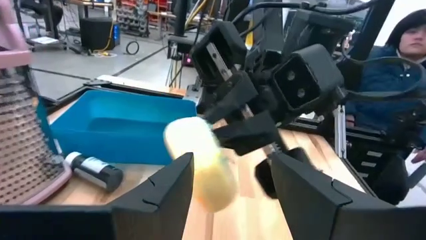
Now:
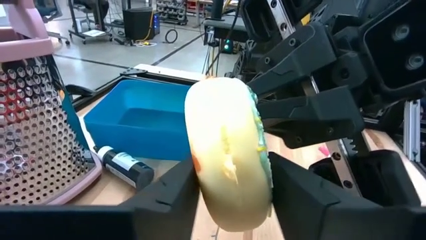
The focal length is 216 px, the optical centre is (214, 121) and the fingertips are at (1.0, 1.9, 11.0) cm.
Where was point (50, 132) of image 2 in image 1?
[18, 138]
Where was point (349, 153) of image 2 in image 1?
[277, 152]
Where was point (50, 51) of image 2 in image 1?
[27, 62]
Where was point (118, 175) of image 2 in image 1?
[87, 177]
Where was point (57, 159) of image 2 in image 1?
[24, 164]
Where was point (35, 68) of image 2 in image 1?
[9, 77]
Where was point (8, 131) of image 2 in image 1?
out of view
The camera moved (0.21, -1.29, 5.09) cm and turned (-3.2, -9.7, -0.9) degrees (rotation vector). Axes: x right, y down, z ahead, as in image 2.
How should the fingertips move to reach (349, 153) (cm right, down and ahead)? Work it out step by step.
Match in image 1: (277, 152)
Lens distortion: small
Corrected for the turn = (277, 152) rotated by (3.2, 9.7, 0.9) degrees = (318, 143)
Parallax in x = 318 - 349 = -31 px
Pixels from centre = 318 - 214 = 104 px
Depth = (focal length * move right - pixels from centre * move ahead) / parallax = (216 * 0.21 - 104 * 5.09) / (-31) = (45.36 - 529.36) / (-31) = -484 / (-31) = 15.6 cm
Right of the camera = (x - centre x) * depth / focal length = (349 - 214) * 15.6 / 216 = 9.8 cm
Down from the camera = (y - centre y) * depth / focal length = (153 - 121) * 15.6 / 216 = 2.3 cm
From the fingertips = (right, down, depth) - fingertips = (9.8, 2.3, 15.6) - (1.0, 1.9, 11.0) = (8.8, 0.4, 4.6) cm
Between the fingers? no
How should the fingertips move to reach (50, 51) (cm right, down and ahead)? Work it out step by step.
Match in image 1: (27, 62)
Lens distortion: small
Corrected for the turn = (27, 62) rotated by (3.2, 9.7, 0.9) degrees = (82, 54)
Parallax in x = 82 - 50 = 32 px
Pixels from centre = 82 - 214 = -132 px
Depth = (focal length * move right - pixels from centre * move ahead) / parallax = (216 * 0.21 - (-132) * 5.09) / 32 = (45.36 - (-671.88)) / 32 = 717.24 / 32 = 22.4 cm
Right of the camera ~ -17.3 cm
Down from the camera ~ -7.4 cm
From the fingertips = (right, down, depth) - fingertips = (-17.3, -7.4, 22.4) - (1.0, 1.9, 11.0) = (-18.3, -9.3, 11.4) cm
Between the fingers? no
